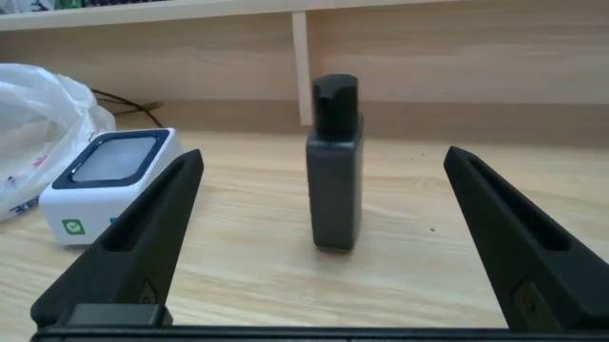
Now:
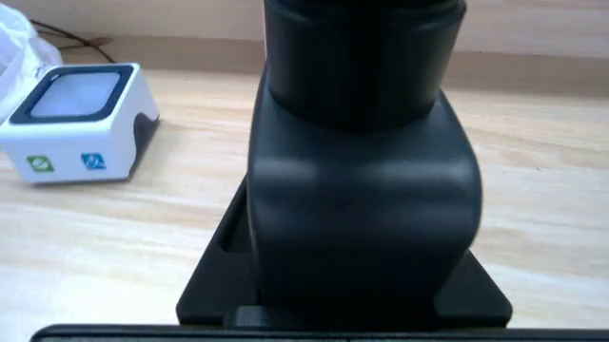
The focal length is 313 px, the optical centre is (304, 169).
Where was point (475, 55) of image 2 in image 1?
[525, 108]
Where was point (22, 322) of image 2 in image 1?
out of view
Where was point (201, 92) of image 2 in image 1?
[235, 153]
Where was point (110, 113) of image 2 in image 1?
[141, 177]
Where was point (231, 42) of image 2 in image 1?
[269, 103]
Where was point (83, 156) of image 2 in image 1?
[111, 219]
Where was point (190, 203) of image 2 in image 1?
[211, 273]
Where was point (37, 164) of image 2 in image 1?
[71, 227]
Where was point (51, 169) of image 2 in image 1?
[83, 232]
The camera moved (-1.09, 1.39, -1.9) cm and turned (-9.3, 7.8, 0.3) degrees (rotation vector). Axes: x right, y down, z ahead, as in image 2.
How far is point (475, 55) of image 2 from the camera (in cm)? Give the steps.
Match in image 1: (525, 108)
Lens distortion: small
Without the rotation = (525, 108) rotated by (9.3, -7.8, -0.3) degrees = (474, 59)
Shift in y = 59 - 55 = 4 px, too small to triangulate
Estimated depth ≈ 46.6 cm
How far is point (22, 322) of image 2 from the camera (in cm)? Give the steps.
Match in image 1: out of view, so can't triangulate
Estimated depth ≈ 19.8 cm
